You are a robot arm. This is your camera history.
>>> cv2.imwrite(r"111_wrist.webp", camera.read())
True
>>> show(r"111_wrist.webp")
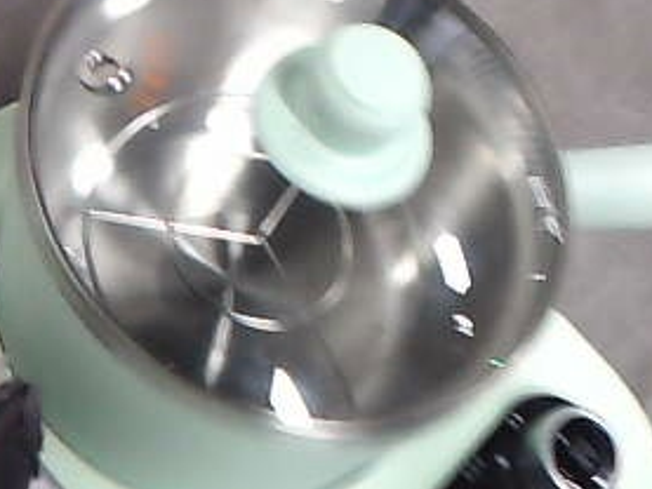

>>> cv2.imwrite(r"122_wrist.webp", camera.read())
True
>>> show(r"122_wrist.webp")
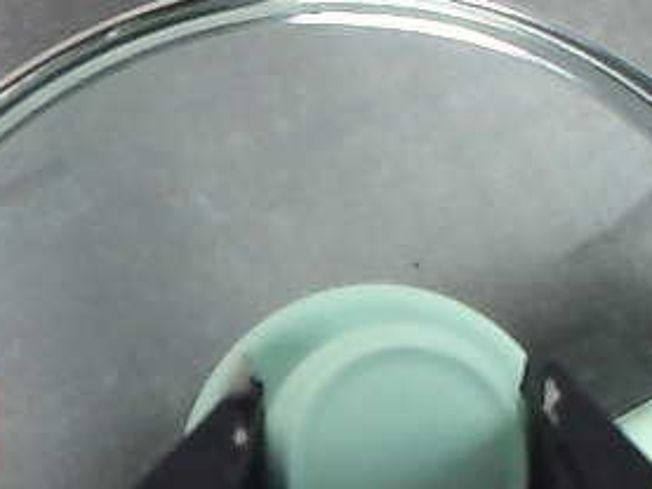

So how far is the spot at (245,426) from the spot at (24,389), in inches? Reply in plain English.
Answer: Estimated: 11.7 inches.
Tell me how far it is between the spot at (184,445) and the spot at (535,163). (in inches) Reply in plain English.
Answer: Estimated: 12.5 inches.
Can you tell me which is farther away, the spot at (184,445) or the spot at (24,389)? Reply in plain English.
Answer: The spot at (24,389) sits farther back.
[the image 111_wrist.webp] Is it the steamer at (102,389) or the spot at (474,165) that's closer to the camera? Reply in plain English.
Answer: the steamer at (102,389)
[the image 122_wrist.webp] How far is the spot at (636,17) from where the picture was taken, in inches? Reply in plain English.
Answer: 17.4 inches, roughly.
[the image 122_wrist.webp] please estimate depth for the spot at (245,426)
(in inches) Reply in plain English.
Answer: Its depth is about 4.3 inches.
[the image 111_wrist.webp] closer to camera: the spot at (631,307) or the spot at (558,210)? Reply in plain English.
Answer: The spot at (558,210) is the nearer one.
